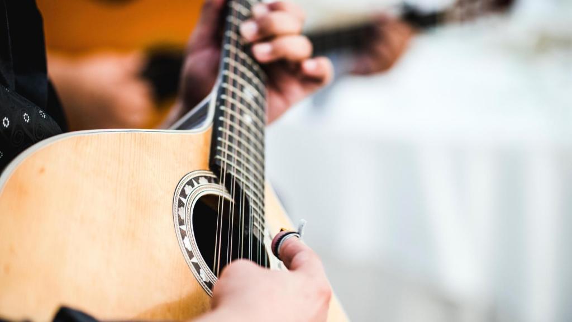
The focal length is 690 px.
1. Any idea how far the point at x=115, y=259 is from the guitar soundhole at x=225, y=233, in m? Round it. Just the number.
0.12
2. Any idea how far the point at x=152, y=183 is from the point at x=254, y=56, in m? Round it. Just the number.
0.30
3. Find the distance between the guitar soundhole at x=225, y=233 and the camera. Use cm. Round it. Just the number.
62
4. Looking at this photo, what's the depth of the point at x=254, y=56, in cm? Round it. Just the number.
83
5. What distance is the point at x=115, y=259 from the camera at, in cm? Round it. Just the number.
52
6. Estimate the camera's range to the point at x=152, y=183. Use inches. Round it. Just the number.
23
